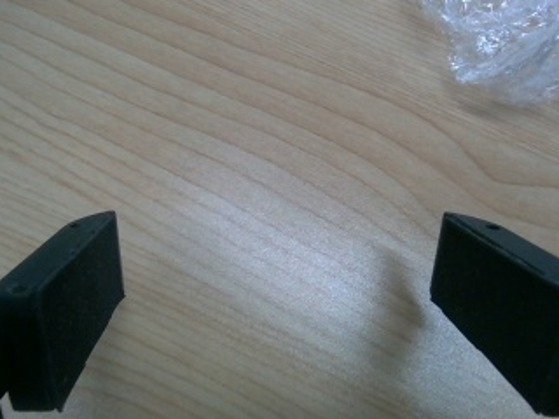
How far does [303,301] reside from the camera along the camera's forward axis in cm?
10.9

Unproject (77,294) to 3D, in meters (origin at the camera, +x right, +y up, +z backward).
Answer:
(-0.037, -0.016, -0.066)

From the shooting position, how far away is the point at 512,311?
7.1cm

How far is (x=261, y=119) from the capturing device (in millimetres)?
130

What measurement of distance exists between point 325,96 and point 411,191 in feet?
0.14

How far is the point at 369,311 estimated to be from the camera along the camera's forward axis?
0.11 m

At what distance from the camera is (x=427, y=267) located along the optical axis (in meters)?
0.12

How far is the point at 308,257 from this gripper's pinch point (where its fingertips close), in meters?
0.01

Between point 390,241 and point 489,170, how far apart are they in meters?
0.04

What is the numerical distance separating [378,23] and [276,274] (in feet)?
0.35

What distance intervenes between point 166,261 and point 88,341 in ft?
0.13

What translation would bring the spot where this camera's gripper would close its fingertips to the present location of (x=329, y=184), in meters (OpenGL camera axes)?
(0.018, 0.014, -0.010)

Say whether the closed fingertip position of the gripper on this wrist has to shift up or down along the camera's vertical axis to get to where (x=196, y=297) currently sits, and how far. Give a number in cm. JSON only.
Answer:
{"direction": "down", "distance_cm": 1.9}

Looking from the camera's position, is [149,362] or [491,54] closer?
[149,362]

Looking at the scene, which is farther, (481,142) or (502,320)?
(481,142)

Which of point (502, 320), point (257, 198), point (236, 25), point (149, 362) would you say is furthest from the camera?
point (236, 25)

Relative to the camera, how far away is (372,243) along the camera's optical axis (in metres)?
0.12

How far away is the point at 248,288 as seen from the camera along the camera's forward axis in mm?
108

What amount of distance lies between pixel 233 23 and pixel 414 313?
0.395 feet

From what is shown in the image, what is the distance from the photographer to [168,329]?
0.10 m

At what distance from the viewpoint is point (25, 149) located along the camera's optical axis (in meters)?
0.12

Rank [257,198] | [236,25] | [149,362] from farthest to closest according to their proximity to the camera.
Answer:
1. [236,25]
2. [257,198]
3. [149,362]

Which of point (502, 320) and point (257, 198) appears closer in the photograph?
point (502, 320)

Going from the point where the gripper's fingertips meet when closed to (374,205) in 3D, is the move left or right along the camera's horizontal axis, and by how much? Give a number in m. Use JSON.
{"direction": "right", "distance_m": 0.032}

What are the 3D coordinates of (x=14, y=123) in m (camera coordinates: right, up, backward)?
(-0.091, 0.030, -0.122)

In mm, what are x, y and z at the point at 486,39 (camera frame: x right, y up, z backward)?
(71, 59, -138)
